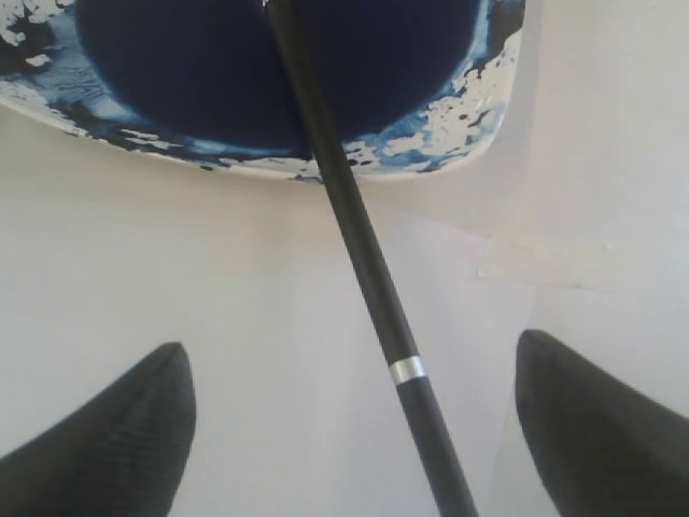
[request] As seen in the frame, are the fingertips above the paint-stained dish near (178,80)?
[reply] no
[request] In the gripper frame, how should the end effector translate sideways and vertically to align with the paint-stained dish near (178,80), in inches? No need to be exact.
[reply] 3 in left, then 2 in up
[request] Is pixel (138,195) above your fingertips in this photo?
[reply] yes
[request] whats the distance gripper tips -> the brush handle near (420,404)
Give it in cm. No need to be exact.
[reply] 3 cm
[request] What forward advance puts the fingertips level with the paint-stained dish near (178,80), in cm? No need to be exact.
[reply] 15 cm
